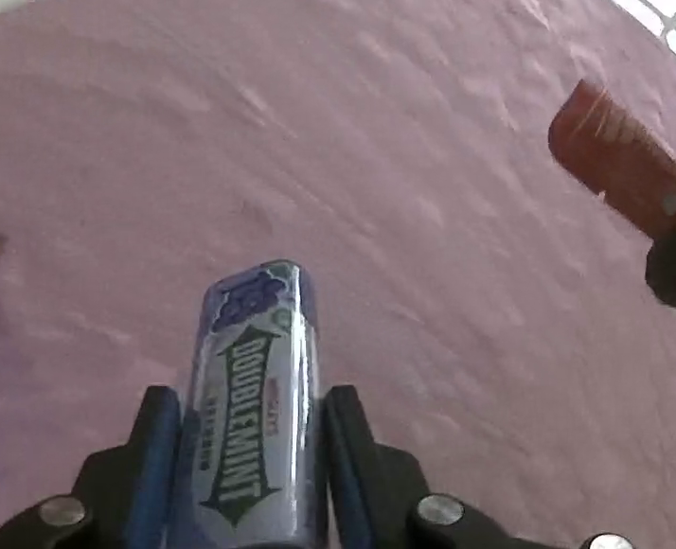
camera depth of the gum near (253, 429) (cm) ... 10.2
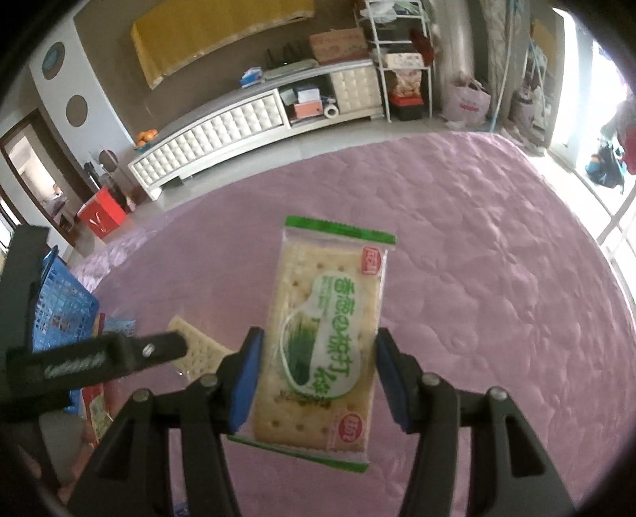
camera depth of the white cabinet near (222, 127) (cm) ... 113.7
